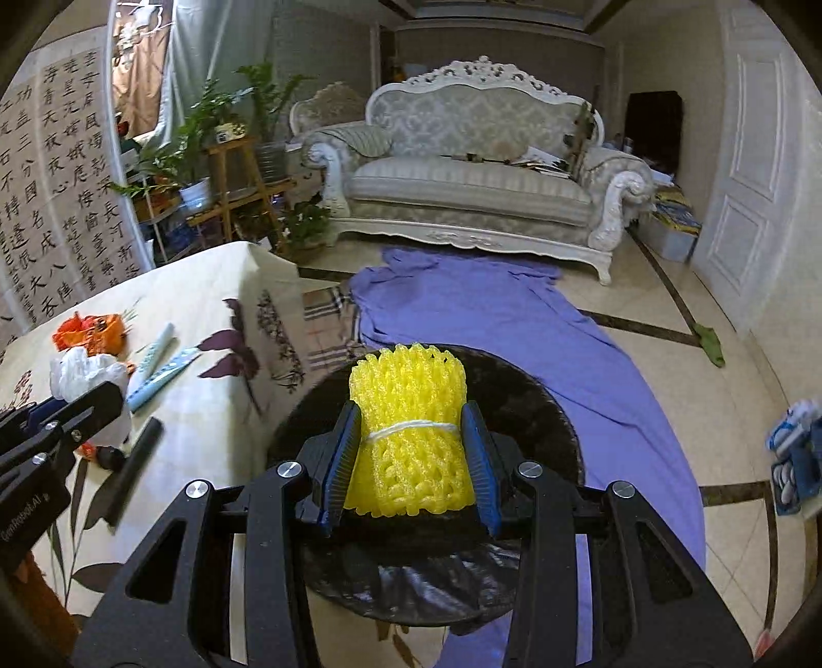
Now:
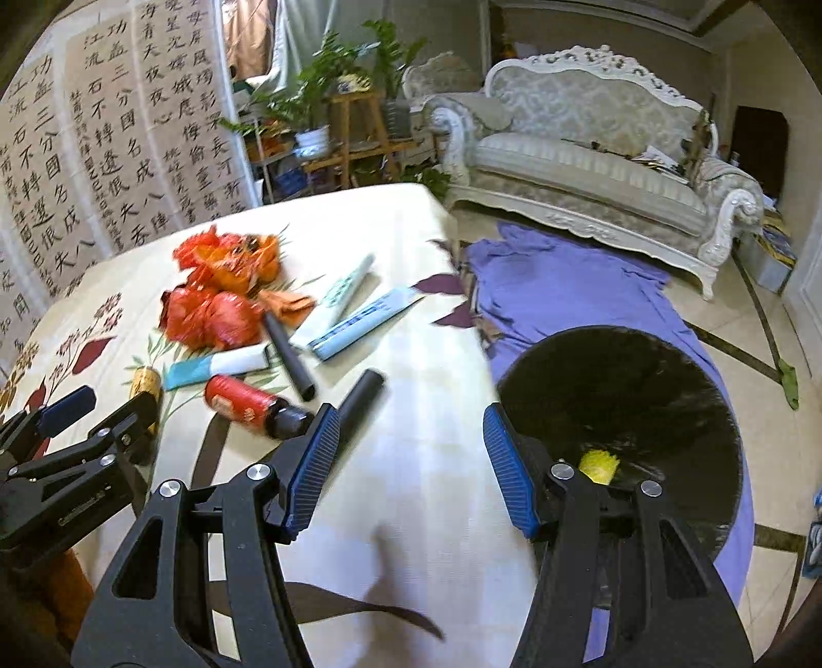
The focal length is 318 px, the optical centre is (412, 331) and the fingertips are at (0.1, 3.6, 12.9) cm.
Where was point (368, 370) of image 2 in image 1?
[152, 418]
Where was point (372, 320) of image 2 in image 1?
[161, 379]
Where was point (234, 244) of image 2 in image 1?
[90, 326]
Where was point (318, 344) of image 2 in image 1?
[128, 401]
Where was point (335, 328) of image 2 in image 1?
[139, 388]
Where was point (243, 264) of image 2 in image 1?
[94, 343]
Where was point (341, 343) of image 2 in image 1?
[140, 399]
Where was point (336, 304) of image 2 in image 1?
[145, 369]
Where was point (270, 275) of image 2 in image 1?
[116, 348]
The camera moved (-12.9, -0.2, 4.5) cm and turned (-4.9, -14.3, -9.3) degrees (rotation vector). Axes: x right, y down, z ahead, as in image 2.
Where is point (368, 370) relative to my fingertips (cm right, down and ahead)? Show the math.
In image 1: (152, 418)
Lens distortion: too large to triangulate
Depth by eye ≈ 17.6 cm
Right of the camera = (x - centre x) × depth / focal length = (368 - 412) × 17.6 / 318 = -2.4 cm
Down from the camera = (y - centre y) × depth / focal length = (370 - 331) × 17.6 / 318 = 2.2 cm
Offset = (right, down, depth) - fingertips = (-2.4, 2.2, 17.6) - (0.1, 3.6, 12.9) = (-2.5, -1.4, 4.7) cm
Would the fingertips close on that exact spot? no
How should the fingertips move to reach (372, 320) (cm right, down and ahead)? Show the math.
In image 1: (161, 379)
Lens distortion: too large to triangulate
Depth by eye ≈ 20.1 cm
Right of the camera = (x - centre x) × depth / focal length = (372 - 412) × 20.1 / 318 = -2.5 cm
Down from the camera = (y - centre y) × depth / focal length = (320 - 331) × 20.1 / 318 = -0.7 cm
Offset = (right, down, depth) - fingertips = (-2.5, -0.7, 20.1) - (0.1, 3.6, 12.9) = (-2.6, -4.3, 7.2) cm
Would the fingertips close on that exact spot? no
